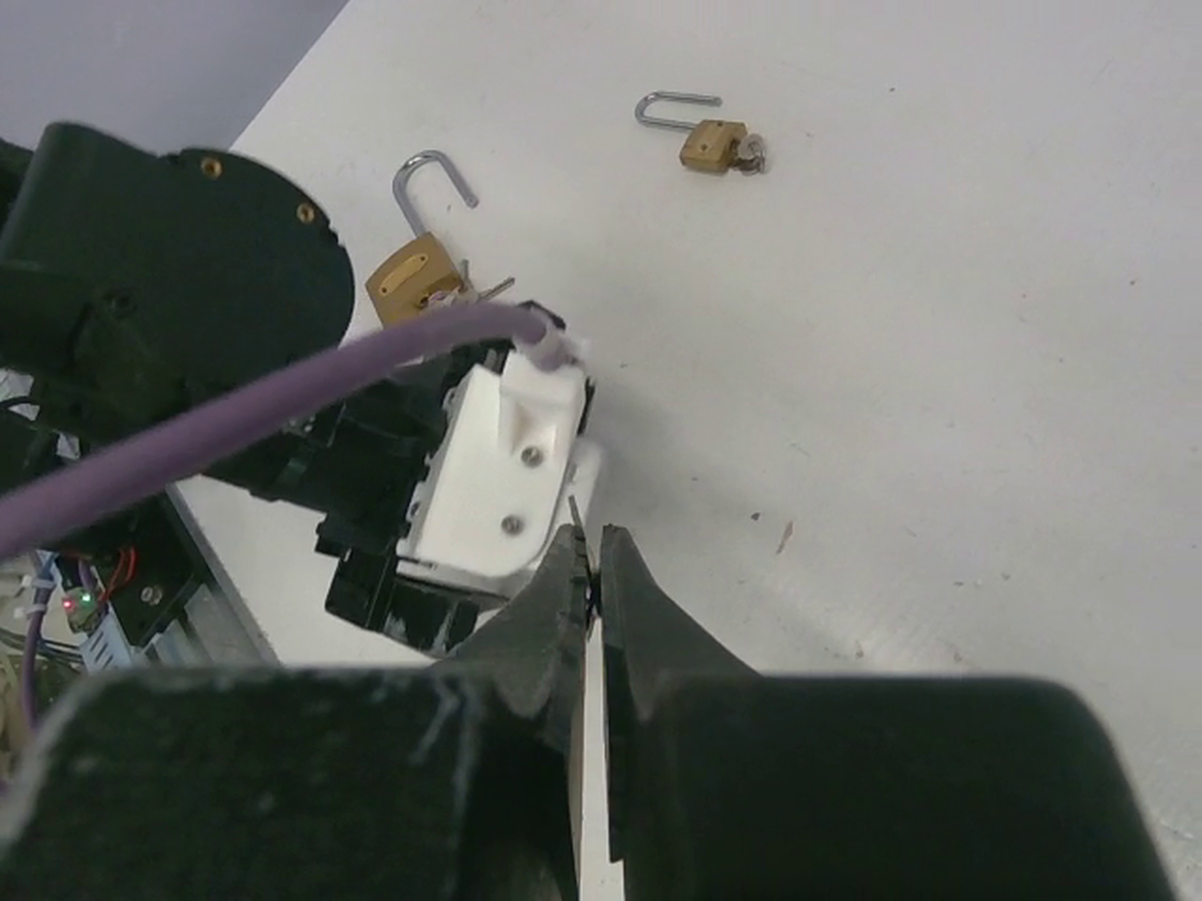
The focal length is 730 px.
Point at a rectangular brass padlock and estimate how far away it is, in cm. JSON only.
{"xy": [710, 149], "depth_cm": 39.3}
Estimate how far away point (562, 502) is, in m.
0.204
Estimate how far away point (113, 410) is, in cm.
19.7
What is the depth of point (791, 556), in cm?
31.5
